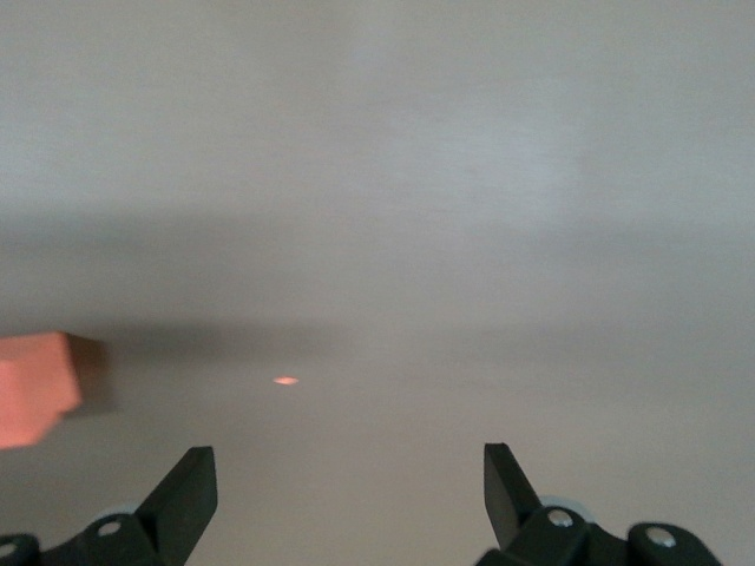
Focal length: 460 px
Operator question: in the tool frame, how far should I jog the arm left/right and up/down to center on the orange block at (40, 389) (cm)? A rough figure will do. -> left 22 centimeters / down 3 centimeters
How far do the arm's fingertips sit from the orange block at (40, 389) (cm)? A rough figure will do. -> roughly 27 centimeters
